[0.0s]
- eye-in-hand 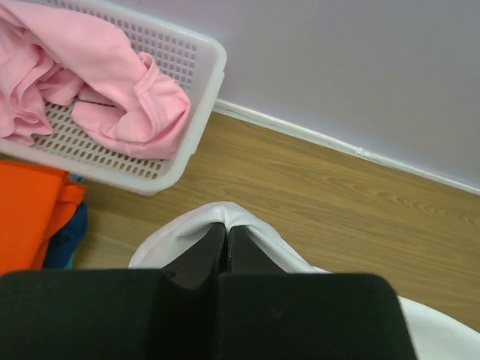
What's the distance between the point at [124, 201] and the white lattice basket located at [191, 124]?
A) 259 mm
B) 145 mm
B
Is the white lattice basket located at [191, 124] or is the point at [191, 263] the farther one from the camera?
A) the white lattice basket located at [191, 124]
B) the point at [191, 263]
A
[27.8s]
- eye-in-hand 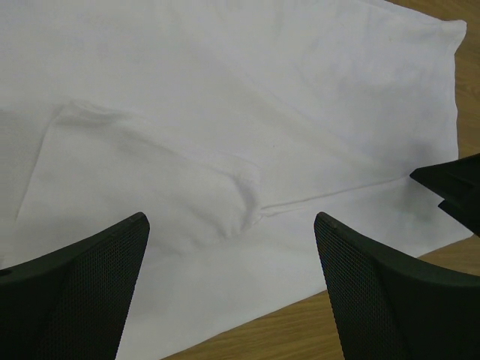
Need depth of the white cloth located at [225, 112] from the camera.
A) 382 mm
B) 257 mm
B
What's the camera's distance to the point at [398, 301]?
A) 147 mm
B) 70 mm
B
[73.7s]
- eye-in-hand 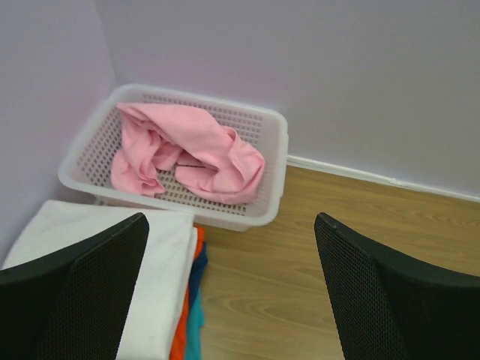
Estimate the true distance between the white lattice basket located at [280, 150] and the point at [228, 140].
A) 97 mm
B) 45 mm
A
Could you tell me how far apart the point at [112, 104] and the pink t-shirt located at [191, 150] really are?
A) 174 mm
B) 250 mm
A
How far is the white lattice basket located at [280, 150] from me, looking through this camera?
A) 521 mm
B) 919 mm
A
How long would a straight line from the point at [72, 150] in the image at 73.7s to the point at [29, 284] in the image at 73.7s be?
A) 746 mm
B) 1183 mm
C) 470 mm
C
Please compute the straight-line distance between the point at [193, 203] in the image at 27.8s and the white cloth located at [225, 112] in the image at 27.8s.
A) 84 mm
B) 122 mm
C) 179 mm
A
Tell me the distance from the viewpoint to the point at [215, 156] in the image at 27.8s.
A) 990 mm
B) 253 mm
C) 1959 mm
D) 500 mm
B
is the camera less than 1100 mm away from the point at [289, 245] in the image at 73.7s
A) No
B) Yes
B
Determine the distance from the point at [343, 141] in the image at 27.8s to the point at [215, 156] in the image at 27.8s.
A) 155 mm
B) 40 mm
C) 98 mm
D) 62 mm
A
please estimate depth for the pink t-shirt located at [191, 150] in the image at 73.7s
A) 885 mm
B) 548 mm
B
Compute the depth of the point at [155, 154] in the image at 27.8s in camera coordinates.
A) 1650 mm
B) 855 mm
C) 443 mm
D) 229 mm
D
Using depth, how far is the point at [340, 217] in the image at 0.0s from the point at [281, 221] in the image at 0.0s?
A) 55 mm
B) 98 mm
B
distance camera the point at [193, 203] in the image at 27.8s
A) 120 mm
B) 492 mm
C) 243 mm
C
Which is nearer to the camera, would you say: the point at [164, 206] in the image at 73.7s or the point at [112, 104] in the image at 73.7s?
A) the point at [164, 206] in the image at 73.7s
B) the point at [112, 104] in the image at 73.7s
A
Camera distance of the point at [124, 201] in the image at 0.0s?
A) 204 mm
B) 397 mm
B
